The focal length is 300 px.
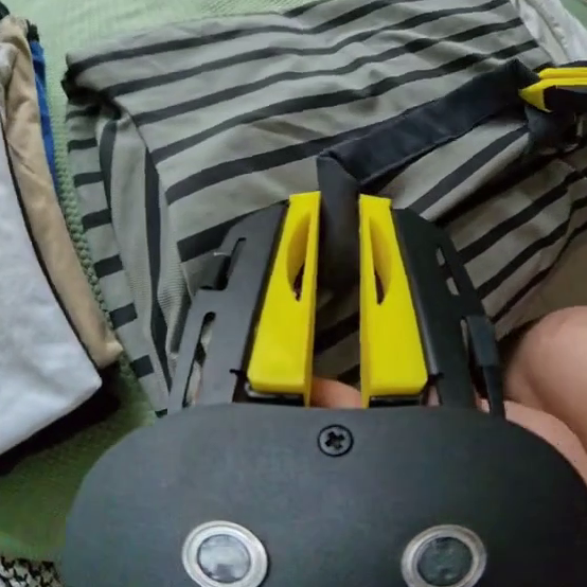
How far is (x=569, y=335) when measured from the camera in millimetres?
168

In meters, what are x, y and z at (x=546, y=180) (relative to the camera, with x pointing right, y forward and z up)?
(0.204, 0.170, 0.079)

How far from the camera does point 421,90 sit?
0.582 ft

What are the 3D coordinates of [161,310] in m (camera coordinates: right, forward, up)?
(-0.071, 0.157, -0.012)

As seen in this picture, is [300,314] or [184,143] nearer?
[300,314]

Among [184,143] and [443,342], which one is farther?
[184,143]

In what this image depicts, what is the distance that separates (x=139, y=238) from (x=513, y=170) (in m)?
0.259

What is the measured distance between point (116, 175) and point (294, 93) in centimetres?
12.9

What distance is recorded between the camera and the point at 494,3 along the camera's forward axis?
0.167 m

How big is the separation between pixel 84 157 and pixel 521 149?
0.320 meters

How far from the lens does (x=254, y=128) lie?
0.161 meters

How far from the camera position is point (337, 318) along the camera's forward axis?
16.0 centimetres

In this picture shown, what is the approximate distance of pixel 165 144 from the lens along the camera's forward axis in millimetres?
153

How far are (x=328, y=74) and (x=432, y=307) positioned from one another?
199 mm

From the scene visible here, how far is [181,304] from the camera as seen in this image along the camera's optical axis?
148 mm

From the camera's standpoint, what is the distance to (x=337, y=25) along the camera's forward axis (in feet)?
0.632

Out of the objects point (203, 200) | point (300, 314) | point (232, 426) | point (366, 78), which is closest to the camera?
point (232, 426)

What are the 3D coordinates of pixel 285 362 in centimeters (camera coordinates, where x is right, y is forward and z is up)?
(-0.2, 7.3, -1.7)

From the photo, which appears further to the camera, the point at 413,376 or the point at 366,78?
the point at 366,78

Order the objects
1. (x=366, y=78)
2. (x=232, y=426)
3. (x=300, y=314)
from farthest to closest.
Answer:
(x=366, y=78) → (x=300, y=314) → (x=232, y=426)

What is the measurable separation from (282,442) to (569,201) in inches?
10.97

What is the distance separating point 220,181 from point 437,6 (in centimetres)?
28.8

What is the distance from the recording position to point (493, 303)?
0.181 meters
